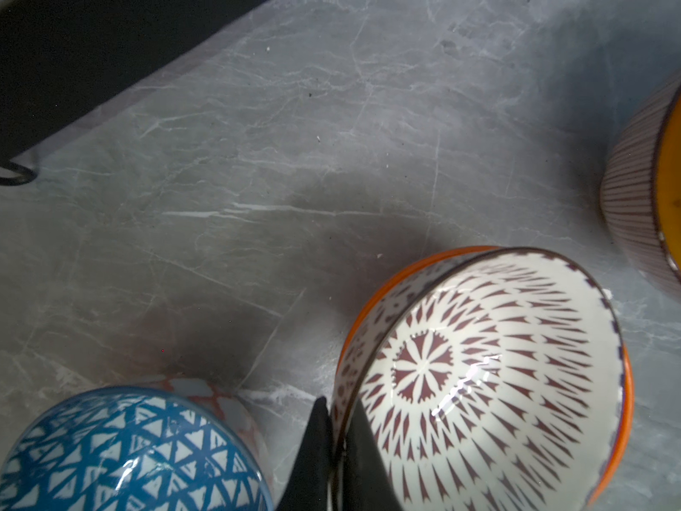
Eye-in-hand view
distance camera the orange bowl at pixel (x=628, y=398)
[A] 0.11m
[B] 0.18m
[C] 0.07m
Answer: [A] 0.11m
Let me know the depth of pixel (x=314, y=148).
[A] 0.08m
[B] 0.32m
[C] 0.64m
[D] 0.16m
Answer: [D] 0.16m
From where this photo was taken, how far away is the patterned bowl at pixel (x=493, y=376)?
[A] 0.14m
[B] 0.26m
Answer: [A] 0.14m
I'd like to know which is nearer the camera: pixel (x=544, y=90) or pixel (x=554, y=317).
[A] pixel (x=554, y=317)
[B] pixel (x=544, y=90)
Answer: [A] pixel (x=554, y=317)
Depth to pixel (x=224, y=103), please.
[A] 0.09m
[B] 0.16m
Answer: [B] 0.16m
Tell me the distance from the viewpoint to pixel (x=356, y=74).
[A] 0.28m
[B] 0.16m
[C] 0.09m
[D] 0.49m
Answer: [B] 0.16m
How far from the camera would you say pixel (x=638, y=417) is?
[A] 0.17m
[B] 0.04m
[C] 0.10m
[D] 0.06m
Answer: [A] 0.17m
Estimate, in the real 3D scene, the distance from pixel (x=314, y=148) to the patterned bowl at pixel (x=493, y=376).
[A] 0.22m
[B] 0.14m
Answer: [B] 0.14m
